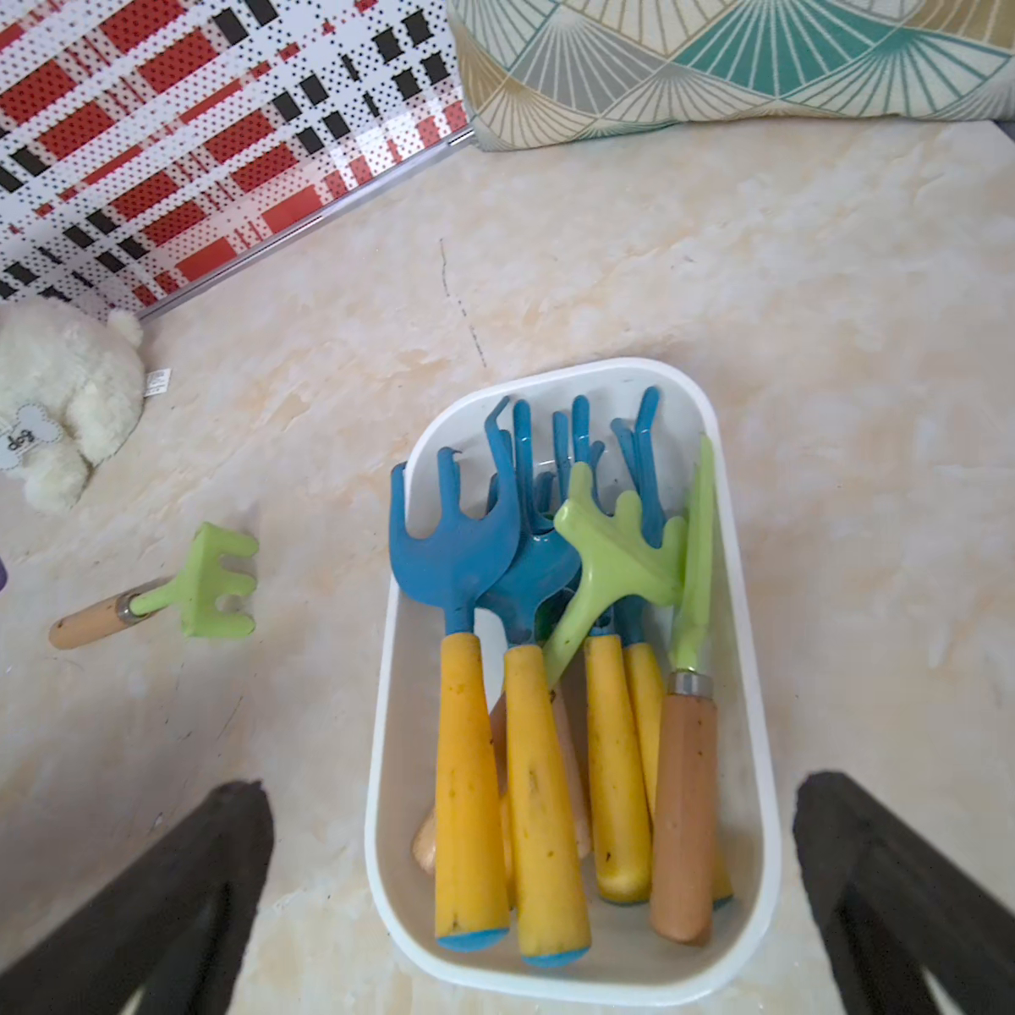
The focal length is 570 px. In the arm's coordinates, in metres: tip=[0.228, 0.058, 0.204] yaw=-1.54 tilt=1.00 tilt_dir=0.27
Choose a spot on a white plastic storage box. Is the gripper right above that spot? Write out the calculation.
White plastic storage box: at (636, 967)
Where the gripper would land: (663, 829)
Offset right in the image ≈ -0.013 m
Offset up in the image ≈ -0.040 m
Image right, in the arm's axes = (cos(yaw), sin(yaw)) = (cos(-1.54), sin(-1.54)) = (0.031, -1.000)
Image up, in the arm's axes = (-sin(yaw), cos(yaw)) = (1.000, 0.031)
Move = offset right · image right + offset up · image up = -0.013 · (0.031, -1.000) + (-0.040) · (1.000, 0.031) = (-0.040, 0.012) m
Goal = tip + move = (0.228, 0.058) + (-0.040, 0.012) = (0.188, 0.070) m
Length of the move = √((-0.040)² + 0.012²) = 0.042 m
Lined up (within 0.02 m)? 0.042 ≥ 0.02, so no
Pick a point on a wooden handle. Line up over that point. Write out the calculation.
Wooden handle: at (687, 766)
Where the gripper would land: (663, 829)
Offset right in the image ≈ 0.011 m
Offset up in the image ≈ 0.021 m
Image right, in the arm's axes = (cos(yaw), sin(yaw)) = (cos(-1.54), sin(-1.54)) = (0.031, -1.000)
Image up, in the arm's axes = (-sin(yaw), cos(yaw)) = (1.000, 0.031)
Move = offset right · image right + offset up · image up = 0.011 · (0.031, -1.000) + 0.021 · (1.000, 0.031) = (0.021, -0.010) m
Goal = tip + move = (0.228, 0.058) + (0.021, -0.010) = (0.249, 0.048) m
Length of the move = √(0.021² + (-0.010)²) = 0.023 m
Lined up before moving (within 0.02 m)? 0.023 ≥ 0.02, so no
